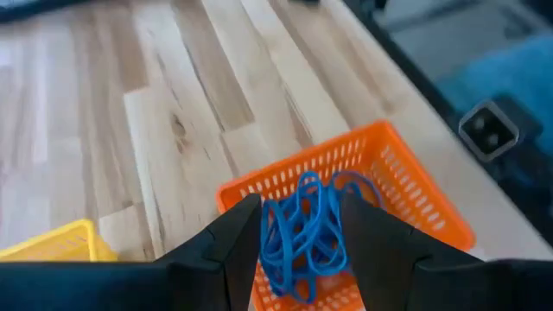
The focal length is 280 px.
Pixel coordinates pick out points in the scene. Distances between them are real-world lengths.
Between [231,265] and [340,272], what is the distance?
18.6 centimetres

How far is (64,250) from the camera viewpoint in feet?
0.703

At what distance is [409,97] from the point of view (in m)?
0.311

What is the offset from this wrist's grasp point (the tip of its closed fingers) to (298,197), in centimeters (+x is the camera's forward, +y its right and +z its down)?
(11.4, 0.6, 1.2)

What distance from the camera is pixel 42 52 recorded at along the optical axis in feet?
1.209

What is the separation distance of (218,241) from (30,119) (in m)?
0.376

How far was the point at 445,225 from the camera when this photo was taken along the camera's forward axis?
0.202m

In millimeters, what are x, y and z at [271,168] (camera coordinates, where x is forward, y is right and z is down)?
(215, -5, 8)

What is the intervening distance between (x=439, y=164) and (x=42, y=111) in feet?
1.443

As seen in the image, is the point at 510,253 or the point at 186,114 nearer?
the point at 510,253

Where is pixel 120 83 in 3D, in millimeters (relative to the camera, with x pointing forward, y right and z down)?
(338, -192, -91)

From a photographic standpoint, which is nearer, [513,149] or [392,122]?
[513,149]

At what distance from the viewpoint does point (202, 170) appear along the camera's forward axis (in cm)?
28.1

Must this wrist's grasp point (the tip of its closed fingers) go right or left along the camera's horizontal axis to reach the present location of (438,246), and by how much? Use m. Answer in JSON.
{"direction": "right", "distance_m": 0.027}

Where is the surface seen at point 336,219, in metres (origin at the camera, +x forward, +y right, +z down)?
(0.225, 0.047, 0.050)

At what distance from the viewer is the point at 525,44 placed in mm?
442

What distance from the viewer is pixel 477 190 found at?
259mm

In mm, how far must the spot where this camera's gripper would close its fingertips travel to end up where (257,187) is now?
118

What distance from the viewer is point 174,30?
377mm

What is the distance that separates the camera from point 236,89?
32.7cm

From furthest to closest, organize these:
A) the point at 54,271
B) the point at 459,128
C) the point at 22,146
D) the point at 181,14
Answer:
the point at 181,14 > the point at 22,146 > the point at 459,128 > the point at 54,271

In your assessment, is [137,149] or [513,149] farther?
[137,149]

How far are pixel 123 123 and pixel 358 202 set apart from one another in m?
0.300

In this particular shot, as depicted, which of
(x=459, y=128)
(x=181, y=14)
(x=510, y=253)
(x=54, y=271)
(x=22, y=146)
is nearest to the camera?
(x=54, y=271)

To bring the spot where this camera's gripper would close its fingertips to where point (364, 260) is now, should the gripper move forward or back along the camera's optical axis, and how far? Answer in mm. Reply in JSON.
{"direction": "back", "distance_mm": 26}

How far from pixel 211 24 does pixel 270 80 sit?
5.20 inches

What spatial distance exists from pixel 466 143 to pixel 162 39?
1.256 feet
